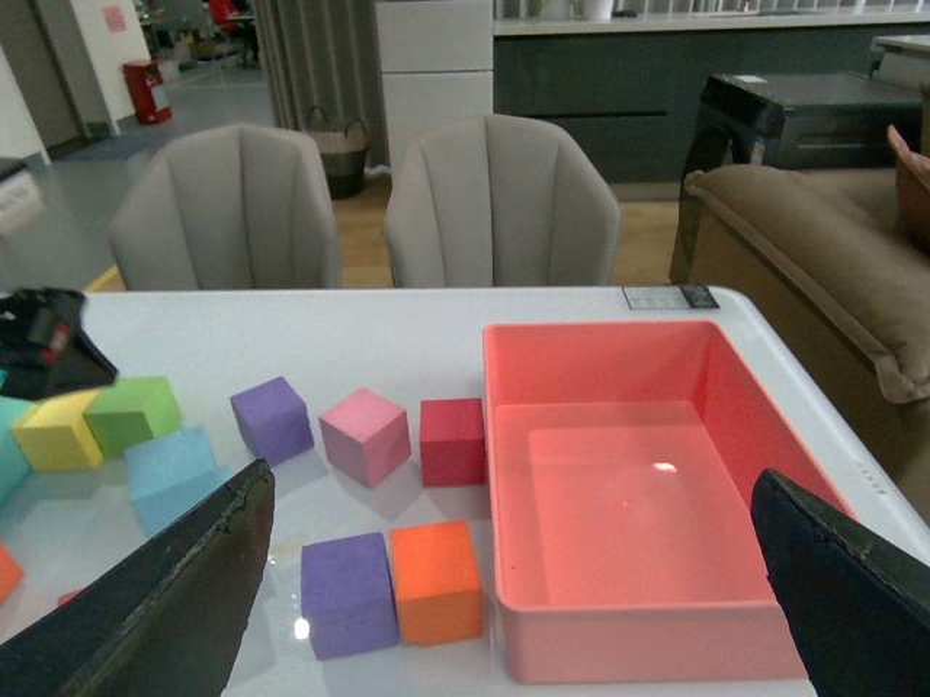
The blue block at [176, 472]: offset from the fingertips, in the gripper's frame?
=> It's 243mm left, 246mm down and 279mm forward.
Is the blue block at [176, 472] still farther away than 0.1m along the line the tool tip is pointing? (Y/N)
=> Y
